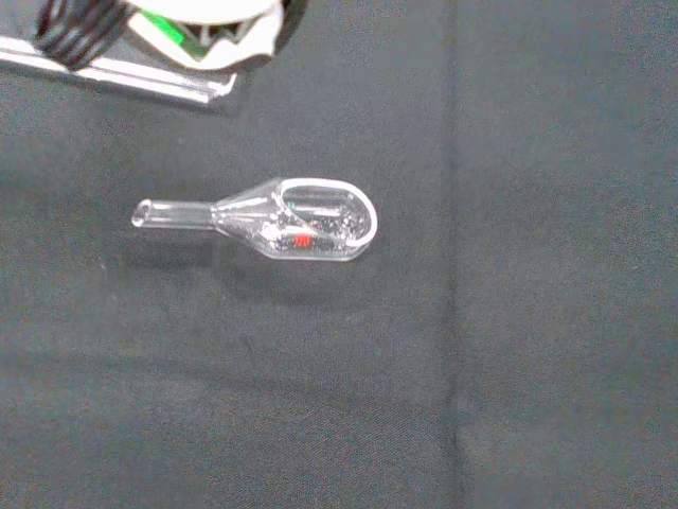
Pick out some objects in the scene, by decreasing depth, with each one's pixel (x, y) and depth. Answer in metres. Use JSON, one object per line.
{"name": "clear glass tube", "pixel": [129, 75], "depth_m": 0.342}
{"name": "clear glass scoop", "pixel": [295, 218], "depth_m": 0.294}

